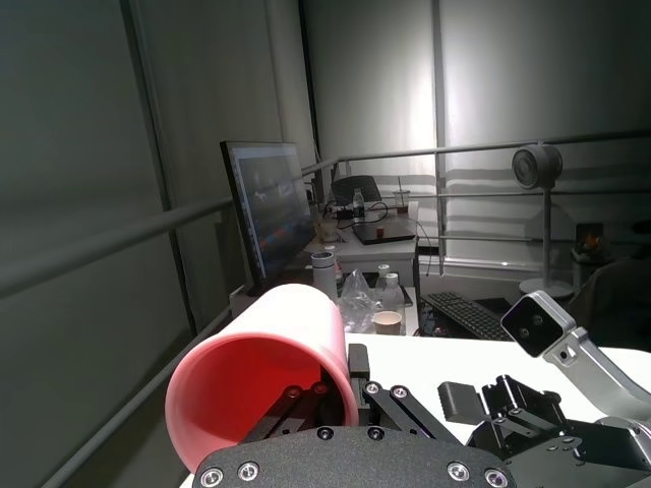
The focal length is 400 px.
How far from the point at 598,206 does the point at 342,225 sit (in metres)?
1.86

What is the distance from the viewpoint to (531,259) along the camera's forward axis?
112.86 inches

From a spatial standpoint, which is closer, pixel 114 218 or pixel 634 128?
pixel 114 218

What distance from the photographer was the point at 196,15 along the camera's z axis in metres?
1.50

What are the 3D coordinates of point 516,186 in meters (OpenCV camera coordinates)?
(1.354, -0.397, 2.769)

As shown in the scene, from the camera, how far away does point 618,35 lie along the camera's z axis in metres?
2.32

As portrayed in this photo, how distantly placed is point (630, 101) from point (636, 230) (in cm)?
78.7

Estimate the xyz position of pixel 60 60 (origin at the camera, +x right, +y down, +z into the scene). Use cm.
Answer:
(-59.6, -41.7, 89.9)

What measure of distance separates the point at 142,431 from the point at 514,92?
2.77 metres

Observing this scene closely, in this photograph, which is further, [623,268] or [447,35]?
[447,35]

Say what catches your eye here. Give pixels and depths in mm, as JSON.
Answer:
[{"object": "cup", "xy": [264, 376], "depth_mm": 201}]

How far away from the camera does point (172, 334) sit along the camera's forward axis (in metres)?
1.25

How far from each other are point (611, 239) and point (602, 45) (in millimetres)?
1219

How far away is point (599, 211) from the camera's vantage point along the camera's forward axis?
2626mm

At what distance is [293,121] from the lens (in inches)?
103.28

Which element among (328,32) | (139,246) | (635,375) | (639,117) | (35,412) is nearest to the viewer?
(635,375)

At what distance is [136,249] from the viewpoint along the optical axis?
1.11m

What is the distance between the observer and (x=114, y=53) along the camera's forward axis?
1.06 m
